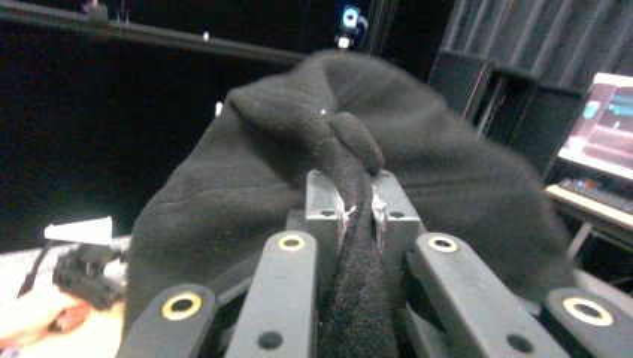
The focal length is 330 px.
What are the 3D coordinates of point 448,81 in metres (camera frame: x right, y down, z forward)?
(0.596, -0.438, 1.454)

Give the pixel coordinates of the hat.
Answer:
(351, 223)

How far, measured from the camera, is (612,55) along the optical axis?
5.304ft

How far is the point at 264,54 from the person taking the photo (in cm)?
128.4

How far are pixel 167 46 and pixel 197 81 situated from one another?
0.151 meters

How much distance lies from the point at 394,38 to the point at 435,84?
28.4cm

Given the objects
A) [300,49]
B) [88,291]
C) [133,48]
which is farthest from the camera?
[300,49]

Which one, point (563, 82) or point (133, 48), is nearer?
point (133, 48)

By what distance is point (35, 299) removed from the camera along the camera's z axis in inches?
18.05

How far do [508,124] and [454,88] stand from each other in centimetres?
70.1

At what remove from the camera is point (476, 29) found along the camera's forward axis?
2161 mm

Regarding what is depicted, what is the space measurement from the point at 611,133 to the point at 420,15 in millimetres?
890

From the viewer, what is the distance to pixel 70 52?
0.935 m

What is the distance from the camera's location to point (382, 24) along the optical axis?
4.891 feet

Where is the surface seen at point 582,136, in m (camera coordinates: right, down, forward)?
(1.108, -0.175, 1.336)

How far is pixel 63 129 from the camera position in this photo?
0.995m

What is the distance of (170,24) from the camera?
107.8cm
